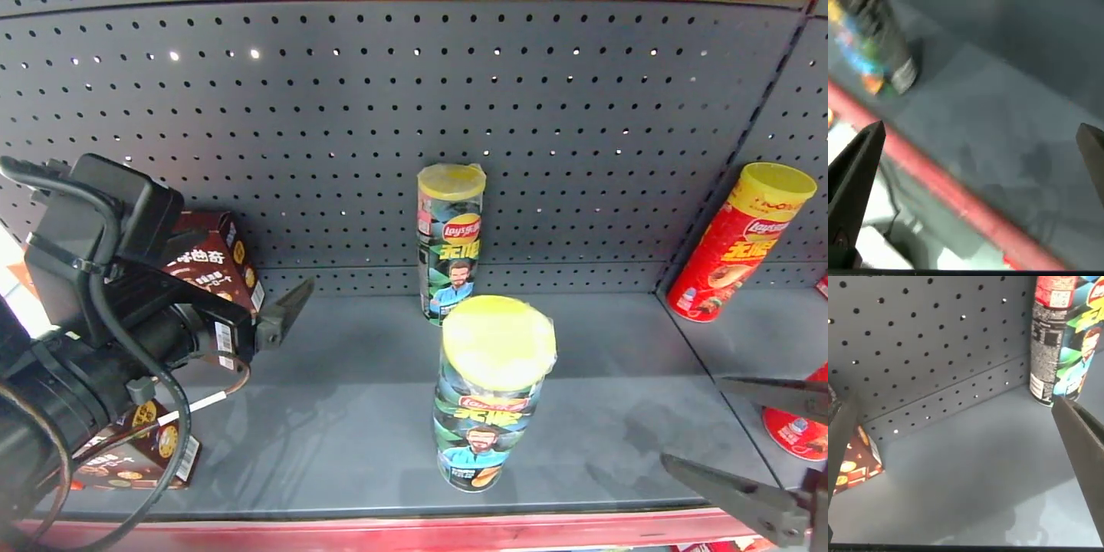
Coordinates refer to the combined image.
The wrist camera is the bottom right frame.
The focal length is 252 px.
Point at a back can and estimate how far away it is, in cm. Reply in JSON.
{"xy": [1066, 338], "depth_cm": 26.1}
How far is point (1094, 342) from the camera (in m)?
0.278
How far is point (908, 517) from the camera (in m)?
0.297
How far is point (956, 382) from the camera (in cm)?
33.7
